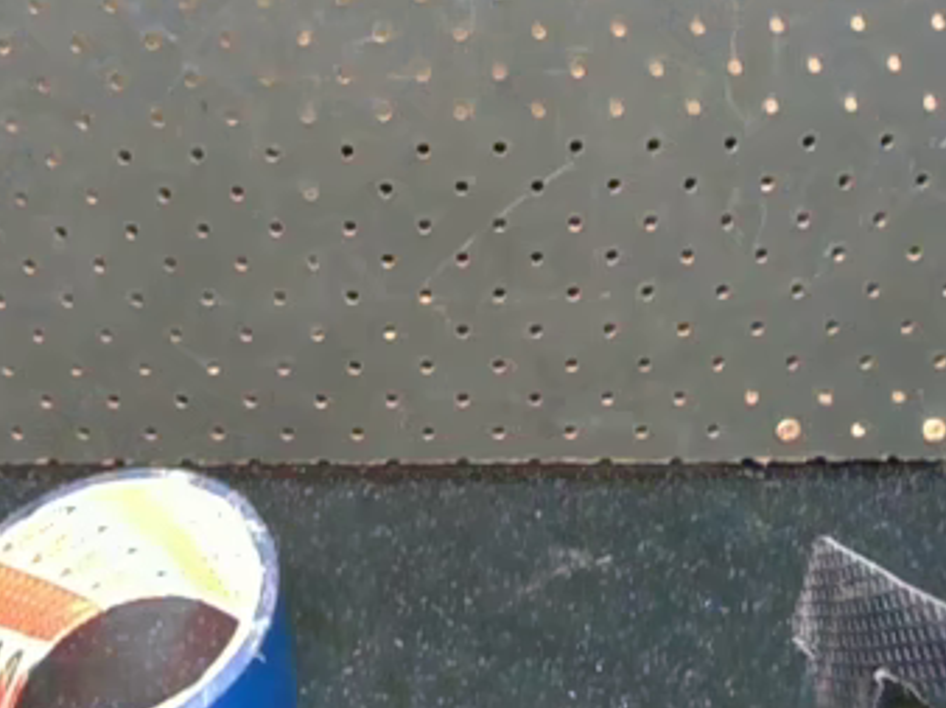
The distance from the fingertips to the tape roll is 20.1 centimeters.
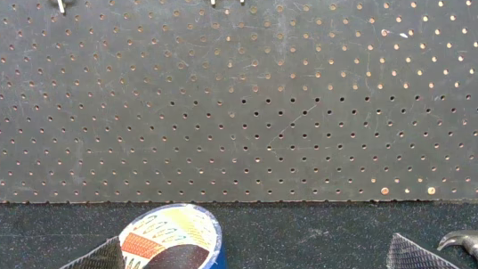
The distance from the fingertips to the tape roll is 20.3 centimeters.
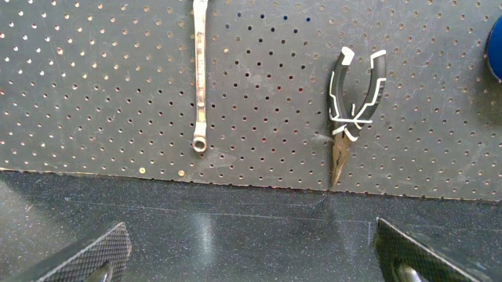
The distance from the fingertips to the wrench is 23.8 centimeters.
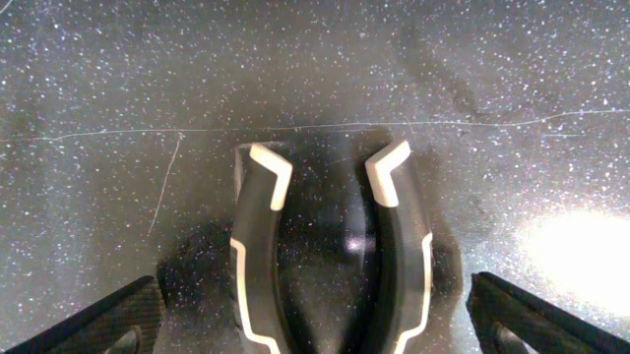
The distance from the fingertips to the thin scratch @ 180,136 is 6.1 centimeters.
